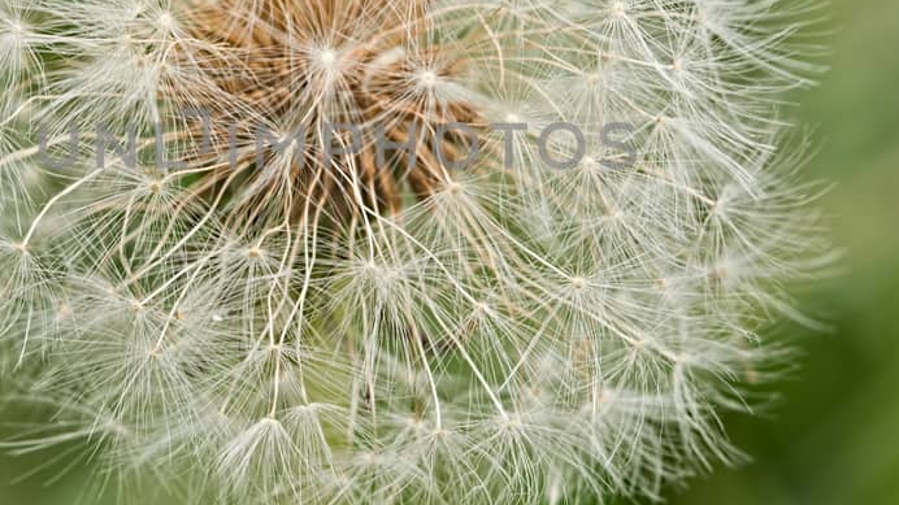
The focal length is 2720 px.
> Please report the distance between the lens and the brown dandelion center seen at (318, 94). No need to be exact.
5 inches
